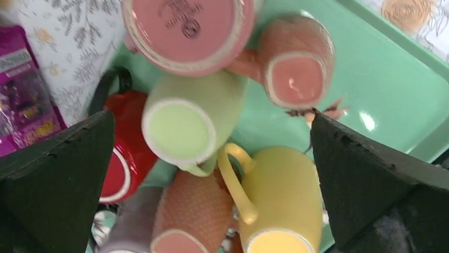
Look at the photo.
<question>Going from the top of the image toward the bottom, which do you get to later: the pink mug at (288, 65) or the handle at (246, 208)?</question>
<answer>the handle</answer>
<question>If you pan a magnifier upward starting at the photo's bottom edge, which of the handle or the pink mug does it pass over first?</question>
<answer>the handle</answer>
<question>If I rotate the picture 270 degrees clockwise, is the gripper below or above the pink mug?</question>
<answer>below</answer>
